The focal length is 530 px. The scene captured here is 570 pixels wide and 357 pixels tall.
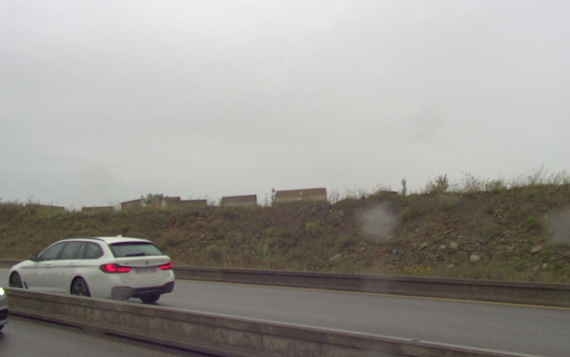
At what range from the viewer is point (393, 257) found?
21651 millimetres

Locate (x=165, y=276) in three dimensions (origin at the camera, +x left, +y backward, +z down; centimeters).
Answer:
(209, -921, 167)

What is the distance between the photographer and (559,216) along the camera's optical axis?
1977cm

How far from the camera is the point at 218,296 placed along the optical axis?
9776mm

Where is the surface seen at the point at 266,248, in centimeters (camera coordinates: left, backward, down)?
(85, -2445, 315)

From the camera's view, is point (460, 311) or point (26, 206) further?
point (26, 206)

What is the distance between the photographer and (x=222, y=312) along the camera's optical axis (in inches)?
404

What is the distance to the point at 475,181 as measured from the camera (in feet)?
76.9

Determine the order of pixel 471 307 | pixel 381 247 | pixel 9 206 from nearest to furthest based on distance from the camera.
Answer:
pixel 471 307 → pixel 381 247 → pixel 9 206

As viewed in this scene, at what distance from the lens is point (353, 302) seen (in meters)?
11.9

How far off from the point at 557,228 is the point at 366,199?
10.0m

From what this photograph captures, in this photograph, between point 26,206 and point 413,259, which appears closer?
point 413,259

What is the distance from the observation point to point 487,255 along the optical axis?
17.4 meters

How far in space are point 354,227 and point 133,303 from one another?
17.0 meters

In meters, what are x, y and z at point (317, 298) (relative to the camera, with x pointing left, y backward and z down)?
(-0.77, -12.48, 2.77)

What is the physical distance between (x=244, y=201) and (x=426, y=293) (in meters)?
22.7

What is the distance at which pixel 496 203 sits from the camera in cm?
2198

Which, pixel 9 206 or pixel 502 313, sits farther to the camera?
pixel 9 206

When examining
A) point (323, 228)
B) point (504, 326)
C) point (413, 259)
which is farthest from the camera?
point (323, 228)

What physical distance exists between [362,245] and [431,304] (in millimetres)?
11765

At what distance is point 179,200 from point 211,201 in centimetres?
1059

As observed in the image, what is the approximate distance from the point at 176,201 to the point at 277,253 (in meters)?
18.1

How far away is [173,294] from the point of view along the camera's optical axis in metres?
9.03
